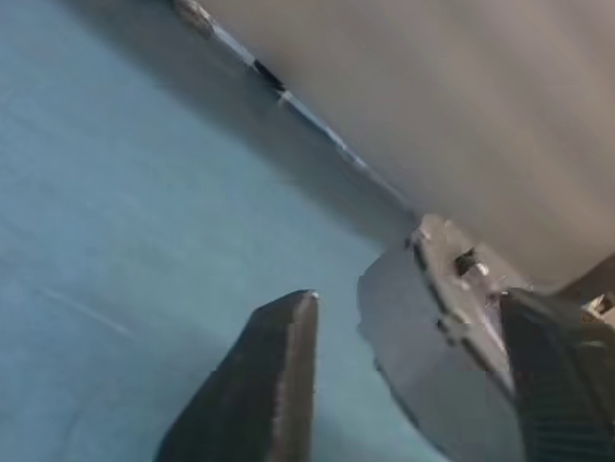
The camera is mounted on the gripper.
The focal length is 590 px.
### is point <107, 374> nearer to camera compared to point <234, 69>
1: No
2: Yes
2

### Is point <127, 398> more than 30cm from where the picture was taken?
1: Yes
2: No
2

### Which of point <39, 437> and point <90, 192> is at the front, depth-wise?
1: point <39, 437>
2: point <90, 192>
1

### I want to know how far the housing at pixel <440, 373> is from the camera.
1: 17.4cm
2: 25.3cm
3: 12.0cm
1

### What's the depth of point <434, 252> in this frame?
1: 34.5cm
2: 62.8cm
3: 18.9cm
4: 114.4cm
3

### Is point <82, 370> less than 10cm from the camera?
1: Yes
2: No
2

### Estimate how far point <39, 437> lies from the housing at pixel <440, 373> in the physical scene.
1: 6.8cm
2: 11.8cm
2

